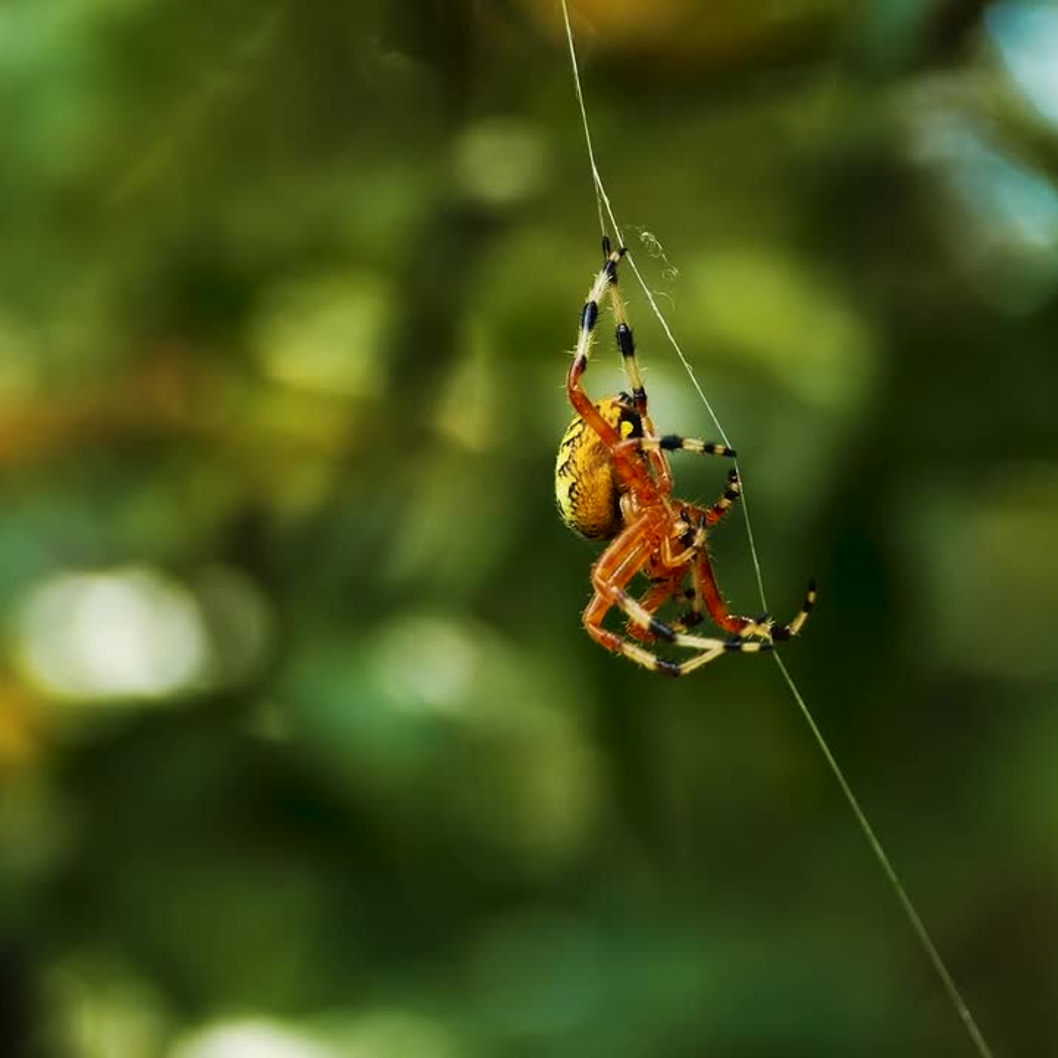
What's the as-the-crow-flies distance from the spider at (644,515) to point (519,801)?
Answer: Approx. 2.9 cm.
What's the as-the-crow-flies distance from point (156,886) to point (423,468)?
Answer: Approx. 4.2 cm.
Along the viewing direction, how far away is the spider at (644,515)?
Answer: Approx. 12.5 cm.
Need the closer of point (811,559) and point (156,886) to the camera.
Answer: Point (811,559).
